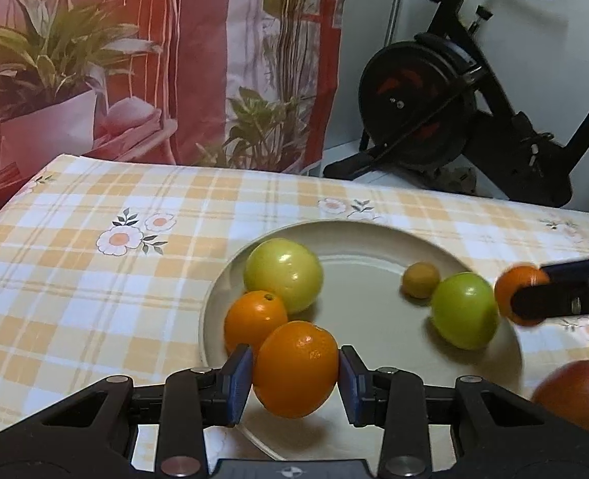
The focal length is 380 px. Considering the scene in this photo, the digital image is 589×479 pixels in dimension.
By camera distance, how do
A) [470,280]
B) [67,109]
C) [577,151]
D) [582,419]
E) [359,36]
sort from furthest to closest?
[359,36] > [577,151] > [67,109] > [470,280] > [582,419]

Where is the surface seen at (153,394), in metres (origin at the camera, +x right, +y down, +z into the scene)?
(-0.039, 0.042, 0.094)

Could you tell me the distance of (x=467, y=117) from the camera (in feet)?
3.71

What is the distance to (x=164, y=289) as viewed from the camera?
25.5cm

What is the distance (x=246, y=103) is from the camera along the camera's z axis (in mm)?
712

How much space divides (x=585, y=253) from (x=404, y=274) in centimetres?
27.5

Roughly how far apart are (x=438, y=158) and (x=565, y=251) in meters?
1.02

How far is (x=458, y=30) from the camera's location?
102.6 cm

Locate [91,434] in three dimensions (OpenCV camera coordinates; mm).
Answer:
(-41, 39, 62)

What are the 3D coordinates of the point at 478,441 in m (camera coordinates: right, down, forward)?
(0.037, 0.040, 0.062)

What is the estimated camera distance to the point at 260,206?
0.35 metres

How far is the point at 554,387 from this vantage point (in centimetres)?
16.7

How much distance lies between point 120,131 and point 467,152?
113.4 cm

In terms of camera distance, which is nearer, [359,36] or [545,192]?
[545,192]

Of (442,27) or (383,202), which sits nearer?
(383,202)

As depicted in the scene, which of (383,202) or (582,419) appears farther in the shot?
(383,202)

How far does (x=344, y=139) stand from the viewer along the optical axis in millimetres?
1604

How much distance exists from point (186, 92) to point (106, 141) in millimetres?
166

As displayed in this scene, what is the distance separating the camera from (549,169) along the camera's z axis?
987 millimetres

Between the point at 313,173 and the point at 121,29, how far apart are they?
732mm

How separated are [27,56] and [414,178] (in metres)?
1.36

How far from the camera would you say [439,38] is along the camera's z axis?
1.09 m

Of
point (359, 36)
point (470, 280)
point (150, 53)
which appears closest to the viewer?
point (470, 280)
